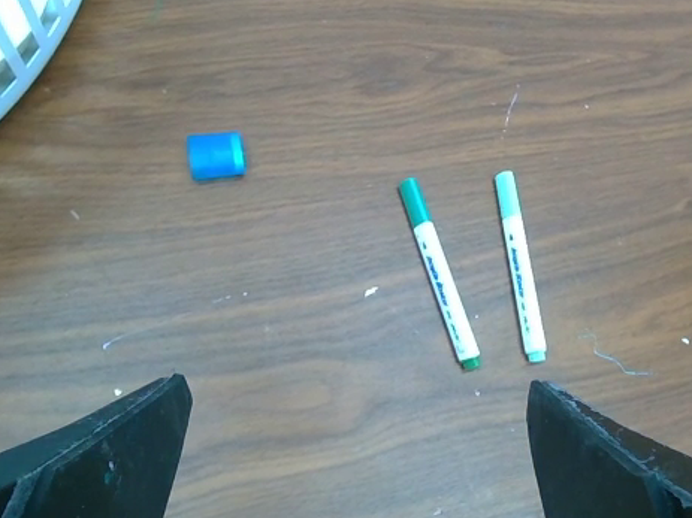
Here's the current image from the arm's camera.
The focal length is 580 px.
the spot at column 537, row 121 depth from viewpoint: 396 mm
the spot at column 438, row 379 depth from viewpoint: 339 mm
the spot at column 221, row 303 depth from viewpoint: 336 mm
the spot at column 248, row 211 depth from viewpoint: 353 mm
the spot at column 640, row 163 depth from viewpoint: 398 mm
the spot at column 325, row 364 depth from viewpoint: 333 mm
